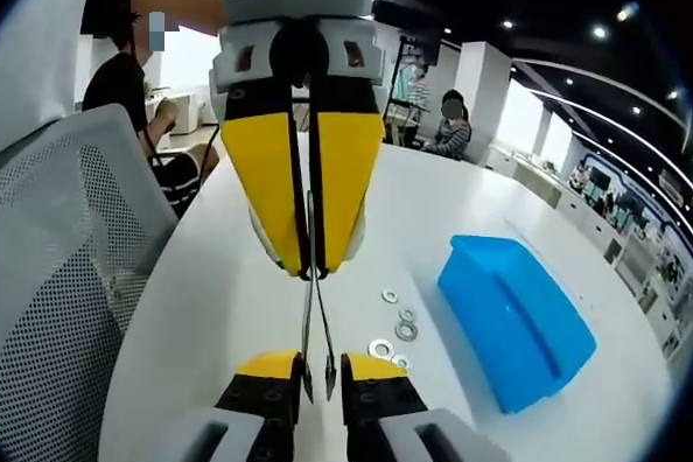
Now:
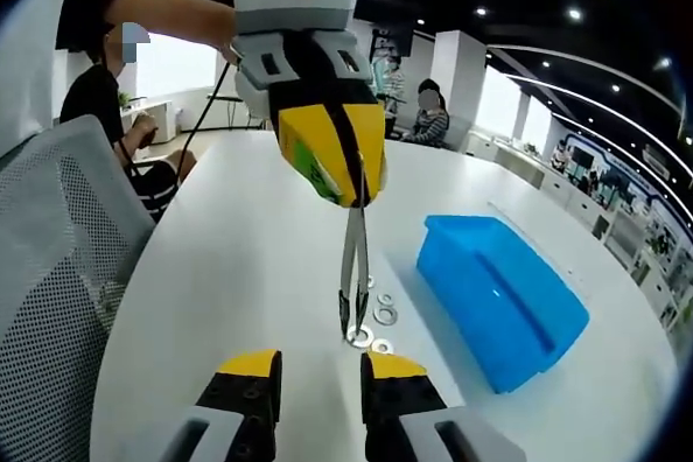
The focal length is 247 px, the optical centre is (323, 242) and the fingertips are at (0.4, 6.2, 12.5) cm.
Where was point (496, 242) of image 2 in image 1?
[513, 263]
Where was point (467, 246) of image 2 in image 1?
[486, 267]
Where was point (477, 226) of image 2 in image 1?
[498, 248]
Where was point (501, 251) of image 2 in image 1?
[517, 273]
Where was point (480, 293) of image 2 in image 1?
[495, 314]
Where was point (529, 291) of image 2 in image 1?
[541, 315]
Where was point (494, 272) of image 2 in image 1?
[509, 294]
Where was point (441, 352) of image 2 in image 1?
[456, 371]
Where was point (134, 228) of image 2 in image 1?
[156, 219]
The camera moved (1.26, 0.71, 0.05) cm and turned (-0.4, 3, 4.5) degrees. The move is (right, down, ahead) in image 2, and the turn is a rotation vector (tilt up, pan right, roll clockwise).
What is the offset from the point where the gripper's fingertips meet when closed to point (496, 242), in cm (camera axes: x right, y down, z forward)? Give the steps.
In image 1: (513, 263)
Lens distortion: too large to triangulate
Depth ≈ 23.8 cm
Right of the camera ≈ 20.4 cm
Down from the camera ≈ 0.0 cm
From the fingertips = (right, down, depth) − fingertips = (20.4, 0.0, 23.8) − (0.4, 6.2, 12.5) = (20.0, -6.2, 11.3) cm
Is that point where the fingertips would close? no
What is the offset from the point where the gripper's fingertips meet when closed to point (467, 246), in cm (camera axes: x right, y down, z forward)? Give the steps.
In image 1: (486, 267)
Lens distortion: too large to triangulate
Depth ≈ 24.5 cm
Right of the camera ≈ 16.3 cm
Down from the camera ≈ 0.5 cm
From the fingertips = (right, down, depth) − fingertips = (16.3, 0.5, 24.5) − (0.4, 6.2, 12.5) = (15.9, -5.7, 12.0) cm
Is that point where the fingertips would close? no
